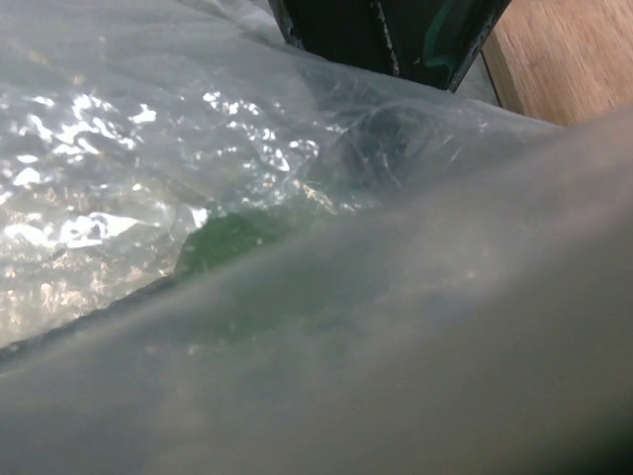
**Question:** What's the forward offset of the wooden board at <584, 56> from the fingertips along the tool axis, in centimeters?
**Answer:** About 13.0 cm.

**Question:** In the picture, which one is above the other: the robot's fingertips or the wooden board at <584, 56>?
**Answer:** In the picture, the wooden board at <584, 56> is above the robot's fingertips.

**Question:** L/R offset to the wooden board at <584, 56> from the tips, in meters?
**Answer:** Something like 0.143 m to the right.

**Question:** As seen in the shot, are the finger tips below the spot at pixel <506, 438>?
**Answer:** No.

